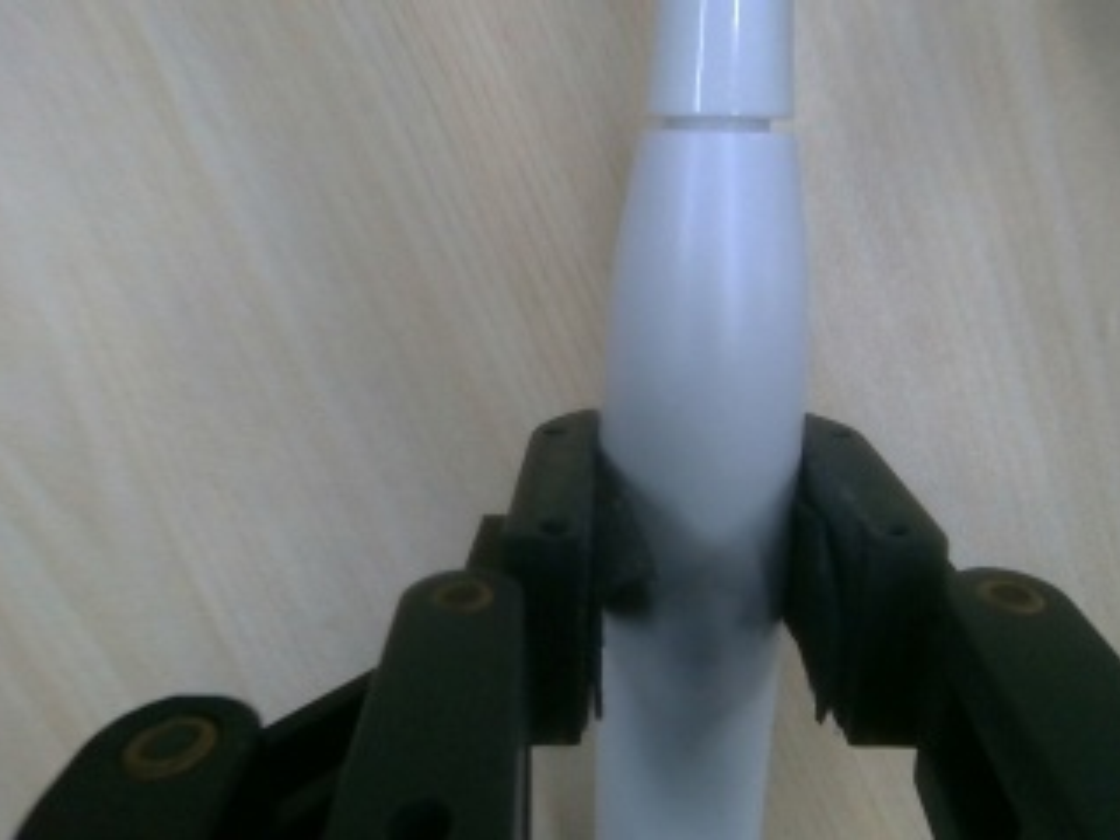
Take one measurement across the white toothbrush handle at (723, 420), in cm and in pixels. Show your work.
Physical span ≈ 2.3 cm
Endpoints: (603, 418), (802, 422)
Span in pixels = √((802 − 603)² + (422 − 418)²) = 199 px
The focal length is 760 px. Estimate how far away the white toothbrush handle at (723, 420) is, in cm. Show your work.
Distance from the camera = focal length × physical span ÷ span in pixels = 760 × 2.3 ÷ 199 = 8.8 cm
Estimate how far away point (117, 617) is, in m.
0.140
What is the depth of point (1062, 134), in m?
0.125
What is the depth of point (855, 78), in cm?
12.3
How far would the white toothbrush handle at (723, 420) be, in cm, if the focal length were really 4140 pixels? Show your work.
Distance from the camera = focal length × physical span ÷ span in pixels = 4140 × 2.3 ÷ 199 = 47.8 cm
